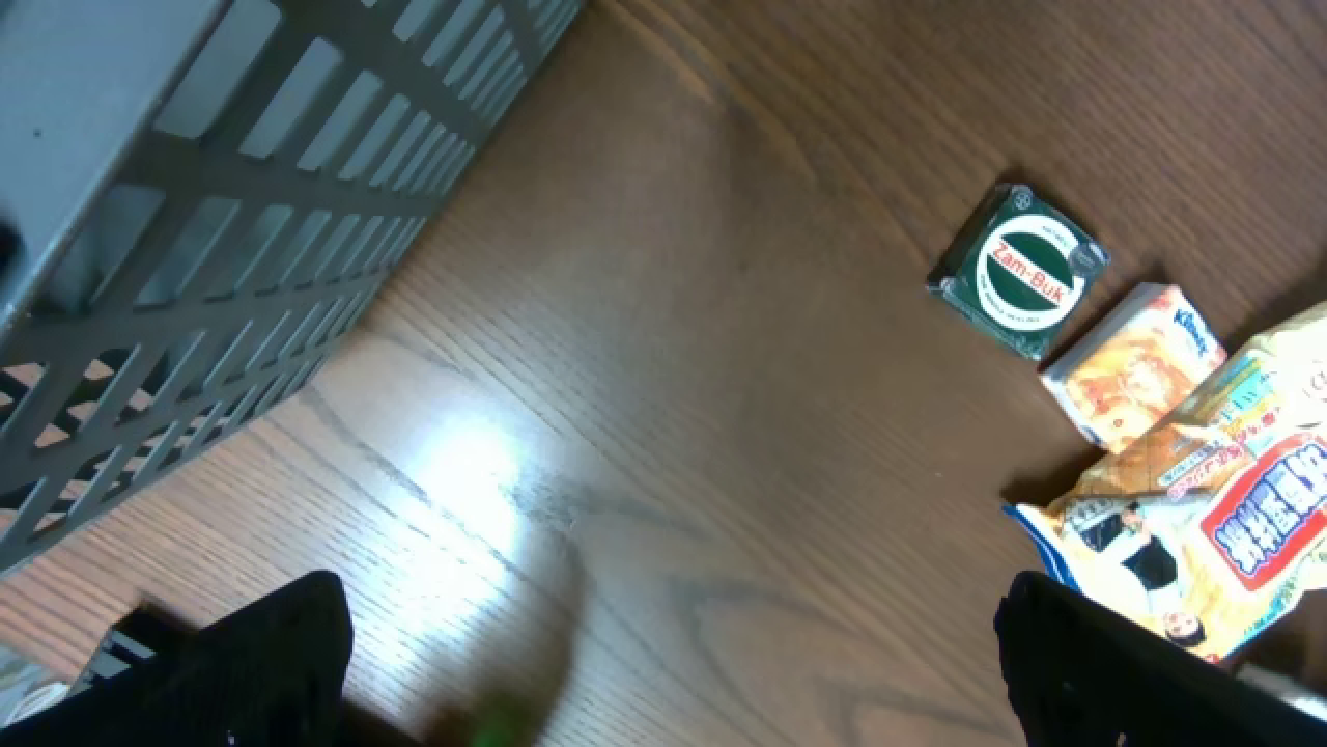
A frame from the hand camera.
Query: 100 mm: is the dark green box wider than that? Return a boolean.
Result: false
